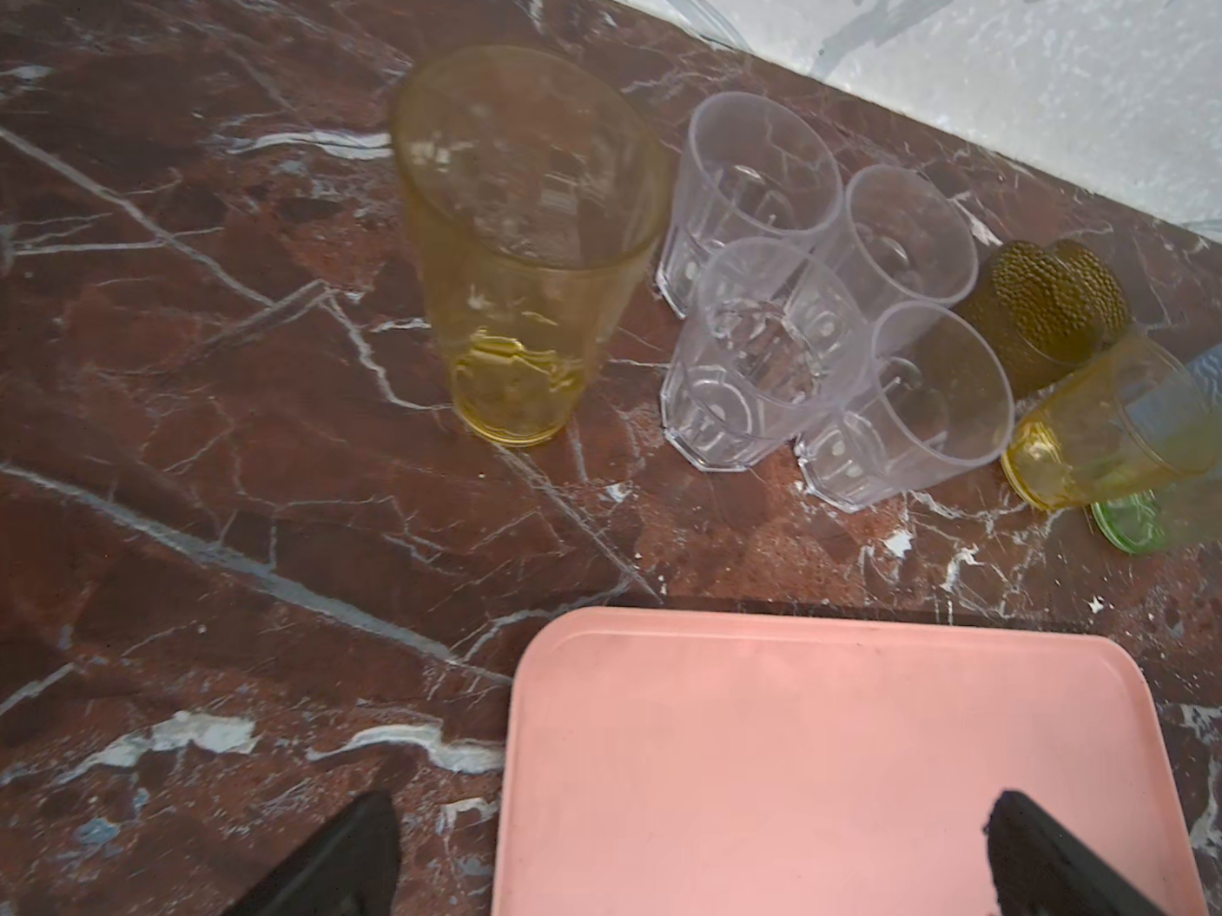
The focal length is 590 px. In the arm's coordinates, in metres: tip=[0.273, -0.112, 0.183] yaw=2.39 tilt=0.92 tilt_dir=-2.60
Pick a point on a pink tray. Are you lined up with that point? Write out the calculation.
Pink tray: at (756, 774)
Going straight down, the gripper lands at: (546, 793)
Error right in the image ≈ 0.096 m
Error up in the image ≈ 0.006 m
Image right, in the arm's axes = (cos(yaw), sin(yaw)) = (cos(2.39), sin(2.39)) = (-0.731, 0.683)
Image up, in the arm's axes = (-sin(yaw), cos(yaw)) = (-0.683, -0.731)
Move = error right × image right + error up × image up = 0.096 × (-0.731, 0.683) + 0.006 × (-0.683, -0.731) = (-0.074, 0.061) m
Target = tip + move = (0.273, -0.112) + (-0.074, 0.061) = (0.199, -0.051) m
Distance to move = √((-0.074)² + 0.061²) = 0.096 m
Lined up (within 0.02 m)? 0.096 ≥ 0.02, so no
